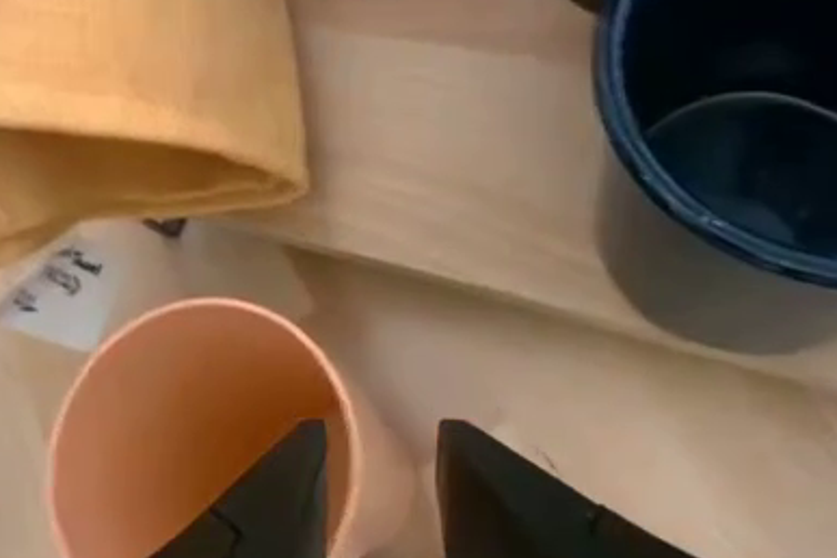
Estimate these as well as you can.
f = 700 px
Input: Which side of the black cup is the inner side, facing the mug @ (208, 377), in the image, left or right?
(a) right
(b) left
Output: (b)
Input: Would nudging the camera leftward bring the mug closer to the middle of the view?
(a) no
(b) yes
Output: (b)
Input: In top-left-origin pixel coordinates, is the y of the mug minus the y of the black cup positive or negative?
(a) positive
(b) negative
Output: (a)
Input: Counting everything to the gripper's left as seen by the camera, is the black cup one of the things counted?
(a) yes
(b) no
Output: (b)
